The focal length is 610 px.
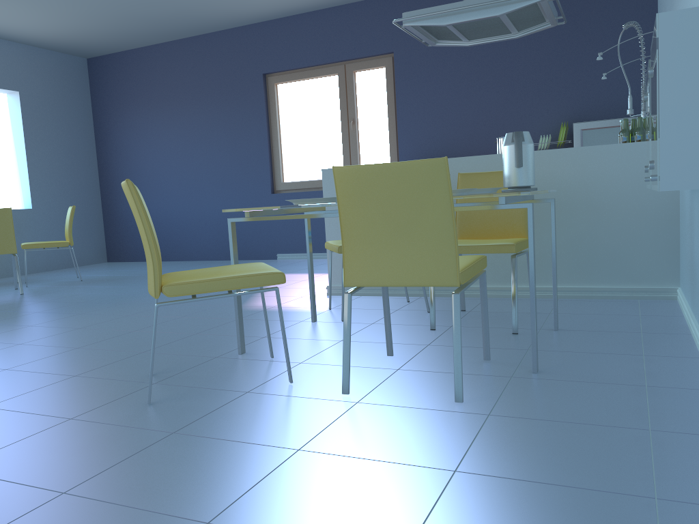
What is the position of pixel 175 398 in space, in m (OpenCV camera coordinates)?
(-0.56, 0.44, 1.94)

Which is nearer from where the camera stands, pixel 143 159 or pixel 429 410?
pixel 429 410

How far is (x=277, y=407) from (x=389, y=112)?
4.56 m

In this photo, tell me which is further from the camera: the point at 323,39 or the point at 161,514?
the point at 323,39

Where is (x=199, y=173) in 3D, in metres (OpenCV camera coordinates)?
(-1.70, -1.00, 6.87)

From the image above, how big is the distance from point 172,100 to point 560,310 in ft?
17.8

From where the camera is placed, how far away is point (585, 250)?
3199mm

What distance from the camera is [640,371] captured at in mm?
1925

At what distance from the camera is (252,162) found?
258 inches

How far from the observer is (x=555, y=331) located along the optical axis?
8.27 ft

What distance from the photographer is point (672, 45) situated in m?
1.53

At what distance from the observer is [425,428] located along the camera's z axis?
5.13ft

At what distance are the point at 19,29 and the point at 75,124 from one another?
1322mm

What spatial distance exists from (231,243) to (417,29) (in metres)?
2.00

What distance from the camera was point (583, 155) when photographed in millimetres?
3148

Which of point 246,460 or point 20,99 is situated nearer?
point 246,460

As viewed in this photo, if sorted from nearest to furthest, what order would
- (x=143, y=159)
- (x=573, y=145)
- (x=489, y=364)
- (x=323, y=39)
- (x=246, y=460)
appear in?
(x=246, y=460) → (x=489, y=364) → (x=573, y=145) → (x=323, y=39) → (x=143, y=159)

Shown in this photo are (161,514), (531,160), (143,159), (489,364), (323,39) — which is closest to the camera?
(161,514)

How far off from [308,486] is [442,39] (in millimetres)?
3345

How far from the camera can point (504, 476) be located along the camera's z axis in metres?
1.27

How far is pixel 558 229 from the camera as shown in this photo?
10.6ft

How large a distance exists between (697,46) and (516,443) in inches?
42.5

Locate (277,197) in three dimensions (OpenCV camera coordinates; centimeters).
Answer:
(-77, -69, 649)
